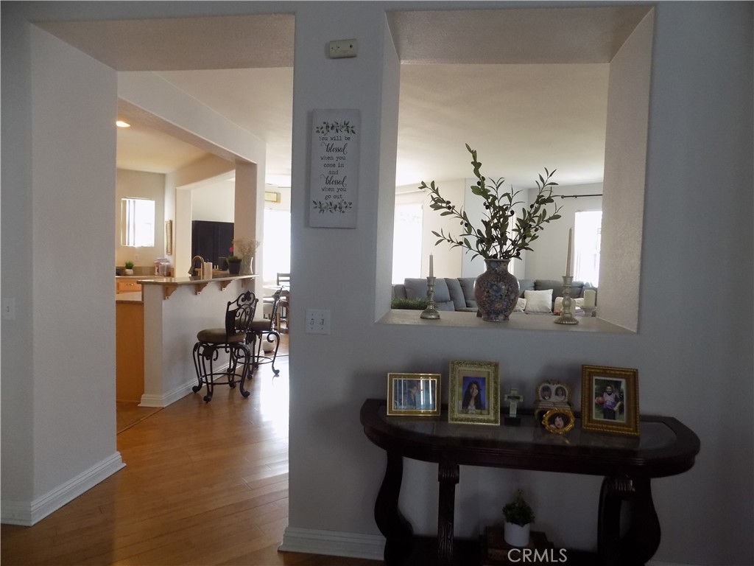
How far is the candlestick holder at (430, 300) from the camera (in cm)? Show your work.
Endpoints: (430, 276), (429, 320)
Actual span ≈ 21.3 cm
Apparent span = sqrt((430 - 429)^2 + (320 - 276)^2) = 44 px
Focal length ≈ 500 px
Depth = focal length * actual span / apparent span = 500 * 21.3 / 44 = 242.0 cm
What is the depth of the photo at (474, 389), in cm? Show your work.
Endpoints: (474, 361), (474, 424)
Actual span ≈ 24.7 cm
Apparent span = 424 - 361 = 63 px
Depth = focal length * actual span / apparent span = 500 * 24.7 / 63 = 196.0 cm
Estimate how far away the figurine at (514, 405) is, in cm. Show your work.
Endpoints: (513, 387), (515, 424)
Actual span ≈ 14.2 cm
Apparent span = sqrt((515 - 513)^2 + (424 - 387)^2) = 37 px
Depth = focal length * actual span / apparent span = 500 * 14.2 / 37 = 191.9 cm
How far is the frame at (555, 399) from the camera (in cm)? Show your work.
Endpoints: (540, 382), (540, 418)
Actual span ≈ 14.4 cm
Apparent span = 418 - 382 = 36 px
Depth = focal length * actual span / apparent span = 500 * 14.4 / 36 = 200.0 cm
